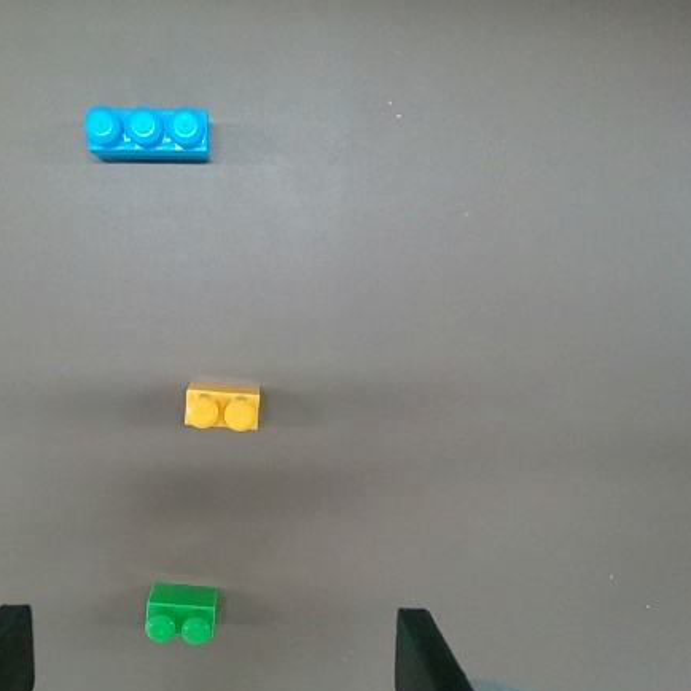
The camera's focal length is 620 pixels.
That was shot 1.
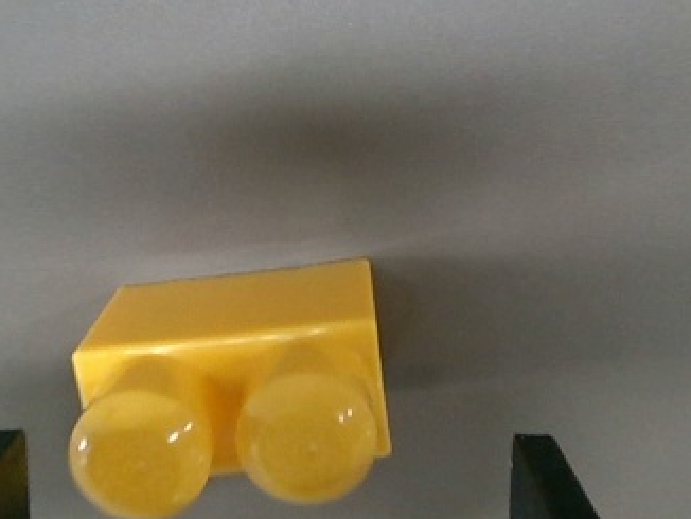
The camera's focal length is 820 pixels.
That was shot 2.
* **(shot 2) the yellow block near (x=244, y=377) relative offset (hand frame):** 0.006 m to the left, then 0.013 m up, then 0.006 m forward
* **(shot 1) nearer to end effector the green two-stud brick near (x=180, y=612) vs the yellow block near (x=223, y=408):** the yellow block
